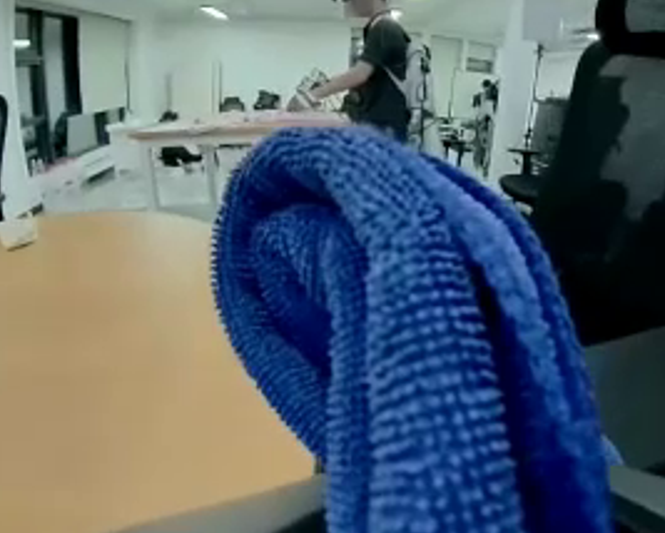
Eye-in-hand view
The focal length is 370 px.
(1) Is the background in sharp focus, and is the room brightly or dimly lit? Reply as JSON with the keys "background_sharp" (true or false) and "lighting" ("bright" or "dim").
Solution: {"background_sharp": false, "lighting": "bright"}
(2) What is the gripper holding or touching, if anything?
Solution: A folded blue cloth
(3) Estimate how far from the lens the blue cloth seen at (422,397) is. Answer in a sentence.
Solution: It's roughly 2.4 inches from the lens.
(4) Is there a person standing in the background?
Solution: Yes, in a dark top
